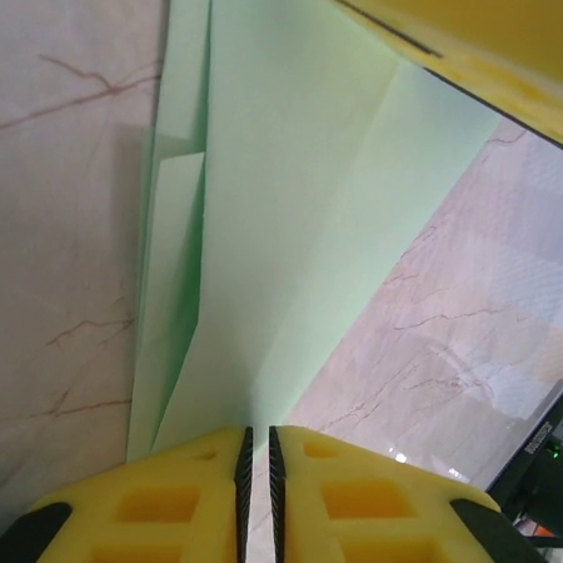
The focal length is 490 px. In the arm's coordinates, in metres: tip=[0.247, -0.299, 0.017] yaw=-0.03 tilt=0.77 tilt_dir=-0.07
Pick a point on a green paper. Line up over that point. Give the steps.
Green paper: pixel (169, 290)
Where the gripper would land: (243, 439)
Offset right in the image ≈ -0.013 m
Offset up in the image ≈ 0.040 m
Image right, in the arm's axes = (cos(yaw), sin(yaw)) = (cos(-0.03), sin(-0.03)) = (1.000, -0.030)
Image up, in the arm's axes = (-sin(yaw), cos(yaw)) = (0.030, 1.000)
Move = offset right × image right + offset up × image up = -0.013 × (1.000, -0.030) + 0.040 × (0.030, 1.000) = (-0.012, 0.040) m
Target = tip + move = (0.247, -0.299) + (-0.012, 0.040) = (0.235, -0.259) m
Length of the move = √((-0.012)² + 0.040²) = 0.042 m
Already lined up (within 0.02 m)? 0.042 ≥ 0.02, so no
